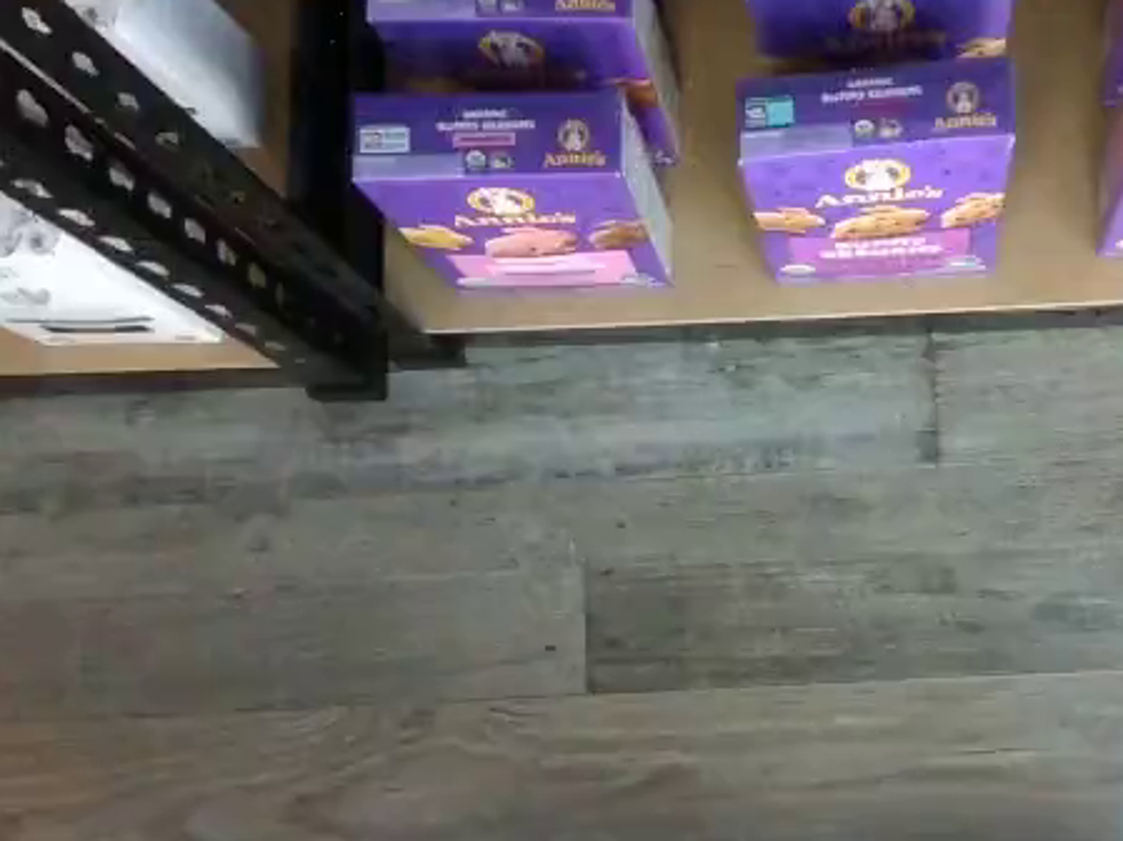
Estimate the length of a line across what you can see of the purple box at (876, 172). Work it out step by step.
Real size ≈ 13.7 cm
Edge pixels: (744, 179), (1009, 165)
Size in the image = √((1009 - 744)² + (179 - 165)²) = 265 px
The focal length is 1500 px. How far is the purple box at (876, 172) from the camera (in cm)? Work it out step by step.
Distance from the camera = focal length · real size / size in the image = 1500 · 13.7 / 265 = 77.5 cm
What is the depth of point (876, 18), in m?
0.80
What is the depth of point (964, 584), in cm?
97.6
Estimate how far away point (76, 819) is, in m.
1.00
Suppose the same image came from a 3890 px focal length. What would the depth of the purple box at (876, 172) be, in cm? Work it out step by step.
Distance from the camera = focal length · real size / size in the image = 3890 · 13.7 / 265 = 201.1 cm
